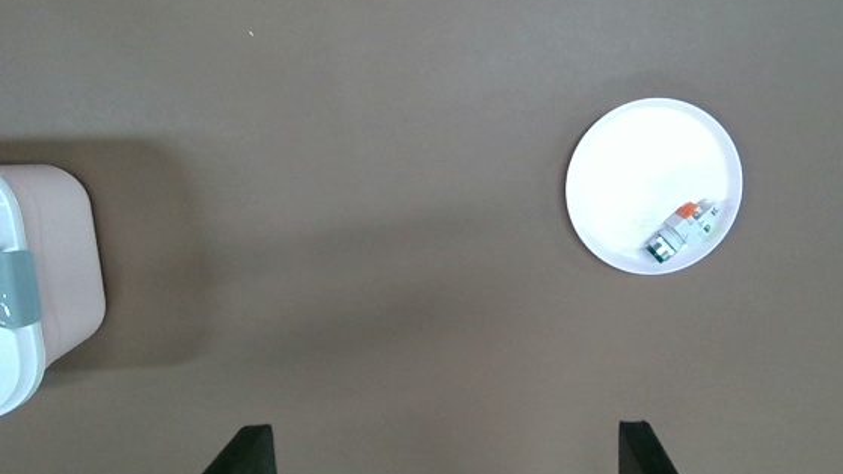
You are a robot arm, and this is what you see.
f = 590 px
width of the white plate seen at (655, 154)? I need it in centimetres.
Roughly 18 cm
